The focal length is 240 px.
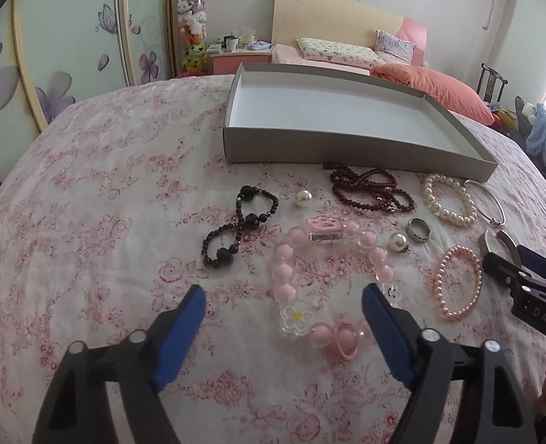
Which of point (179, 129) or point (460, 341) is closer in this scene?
point (460, 341)

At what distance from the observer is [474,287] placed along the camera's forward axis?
0.133 meters

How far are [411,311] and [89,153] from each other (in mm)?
341

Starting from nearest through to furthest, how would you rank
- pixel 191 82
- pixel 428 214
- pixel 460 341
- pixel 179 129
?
pixel 460 341 → pixel 428 214 → pixel 179 129 → pixel 191 82

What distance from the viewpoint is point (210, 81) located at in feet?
1.081

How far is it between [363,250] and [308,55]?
1.742 meters

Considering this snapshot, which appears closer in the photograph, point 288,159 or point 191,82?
point 288,159

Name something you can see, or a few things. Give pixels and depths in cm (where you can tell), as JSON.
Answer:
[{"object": "small pink pearl bracelet", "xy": [459, 280]}, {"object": "empty grey tray", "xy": [324, 147], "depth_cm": 18.7}, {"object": "big pink bead bracelet", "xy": [286, 276]}]

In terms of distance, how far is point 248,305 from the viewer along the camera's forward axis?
0.126 metres

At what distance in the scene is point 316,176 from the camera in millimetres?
193

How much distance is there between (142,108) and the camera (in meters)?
0.270

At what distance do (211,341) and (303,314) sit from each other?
52 millimetres

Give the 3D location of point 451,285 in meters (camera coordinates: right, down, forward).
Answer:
(0.131, 0.046, 0.135)

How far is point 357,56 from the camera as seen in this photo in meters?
1.386

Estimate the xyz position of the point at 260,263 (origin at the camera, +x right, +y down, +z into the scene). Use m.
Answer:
(-0.007, 0.025, 0.142)

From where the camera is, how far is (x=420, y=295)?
131 millimetres

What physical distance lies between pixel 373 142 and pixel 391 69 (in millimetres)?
1319

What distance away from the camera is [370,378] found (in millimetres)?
101
